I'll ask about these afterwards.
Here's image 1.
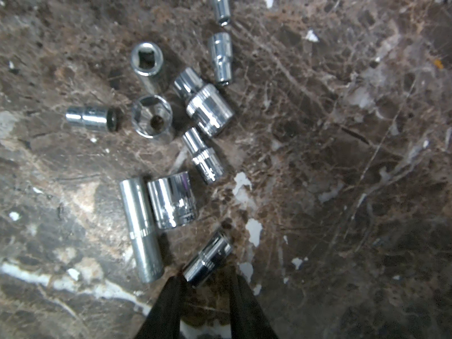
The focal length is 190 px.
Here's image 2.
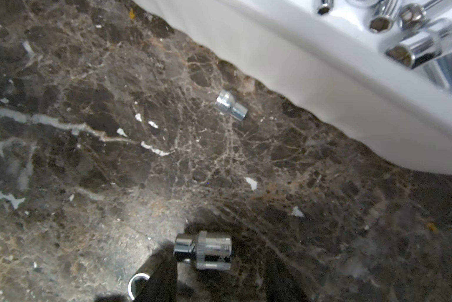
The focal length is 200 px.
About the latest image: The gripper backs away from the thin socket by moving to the left.
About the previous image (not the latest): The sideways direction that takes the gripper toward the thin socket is left.
